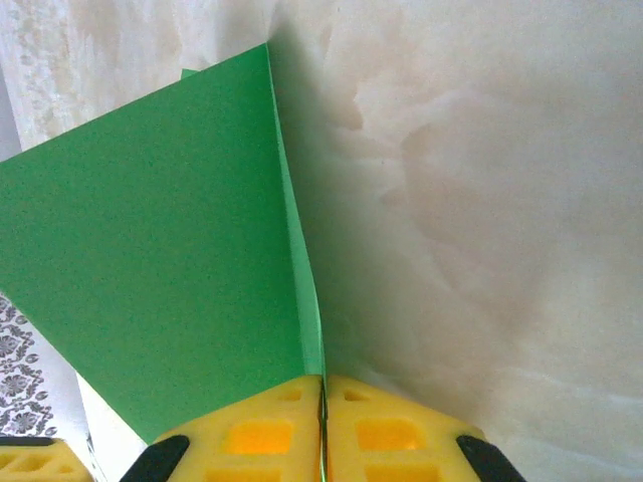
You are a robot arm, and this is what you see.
1. the depth at point <28, 450>? Answer in a sentence.
Relative to the camera, point <28, 450> sits at a depth of 0.145 m.
2. Checking: how far is point <120, 206> from my camera right now? Answer in a sentence.
The depth of point <120, 206> is 0.096 m.
3. Tell me the distance from the viewpoint to point <131, 418>. Answer in a sentence.
Seen from the camera, point <131, 418> lies at a depth of 0.111 m.
4. Estimate depth: point <162, 410>. Answer in a sentence.
Seen from the camera, point <162, 410> lies at a depth of 0.112 m.
